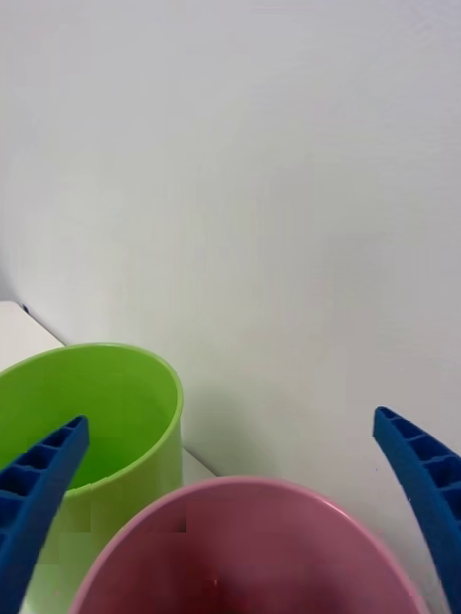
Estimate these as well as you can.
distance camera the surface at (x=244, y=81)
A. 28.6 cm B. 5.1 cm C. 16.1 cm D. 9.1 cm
A
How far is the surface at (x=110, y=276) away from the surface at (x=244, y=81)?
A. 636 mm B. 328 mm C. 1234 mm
B
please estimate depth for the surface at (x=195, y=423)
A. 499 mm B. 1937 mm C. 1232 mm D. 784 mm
A
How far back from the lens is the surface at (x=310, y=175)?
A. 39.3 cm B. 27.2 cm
B
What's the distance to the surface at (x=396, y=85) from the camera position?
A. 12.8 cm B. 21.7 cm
B
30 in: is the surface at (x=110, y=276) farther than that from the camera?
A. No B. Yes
A
